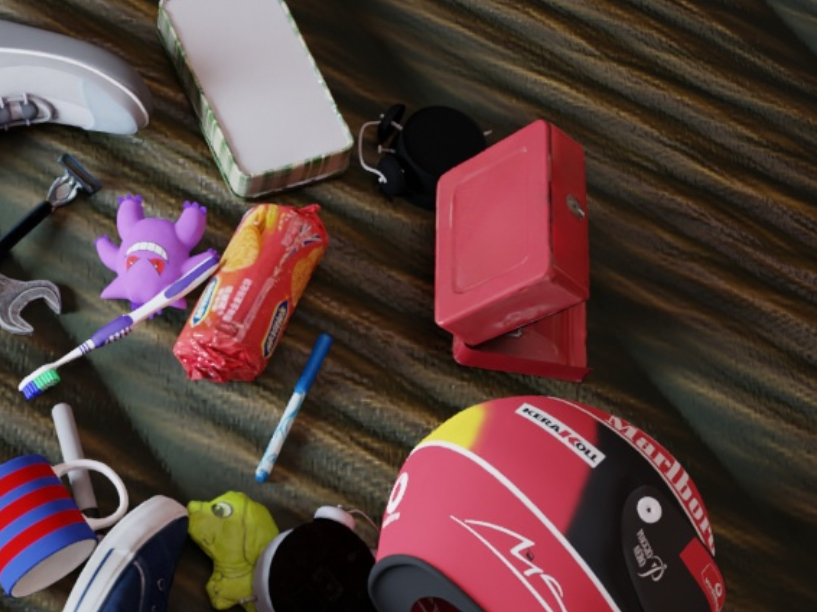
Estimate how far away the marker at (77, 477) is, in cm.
101.1
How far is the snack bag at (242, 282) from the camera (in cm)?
107.2
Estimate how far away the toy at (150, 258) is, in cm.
108.2
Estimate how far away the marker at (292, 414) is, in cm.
107.2
